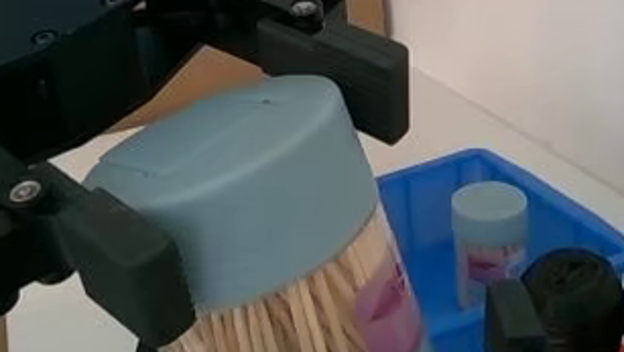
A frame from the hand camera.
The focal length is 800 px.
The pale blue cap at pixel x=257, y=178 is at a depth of 0.120 meters.
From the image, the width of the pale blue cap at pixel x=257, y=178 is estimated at 0.035 meters.
